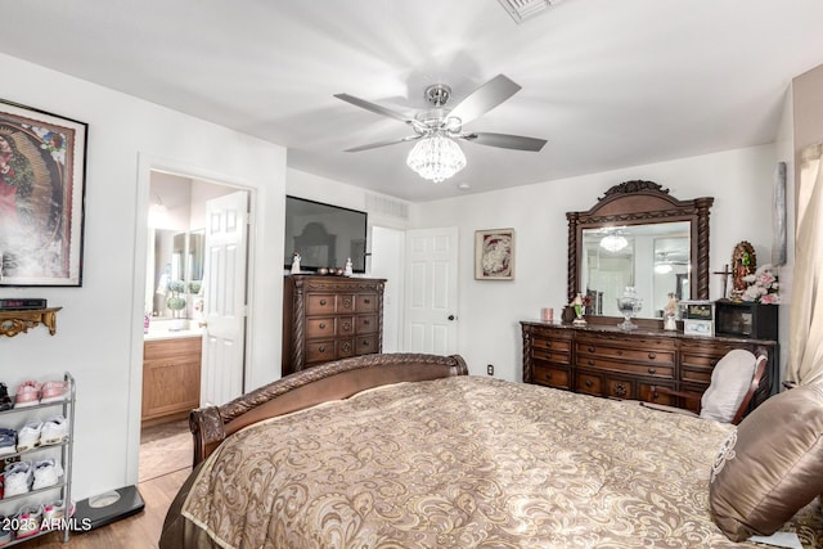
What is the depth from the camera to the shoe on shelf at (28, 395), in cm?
204.1
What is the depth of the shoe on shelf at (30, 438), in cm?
202.1
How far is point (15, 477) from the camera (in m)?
1.986
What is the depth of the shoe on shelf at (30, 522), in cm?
201.6
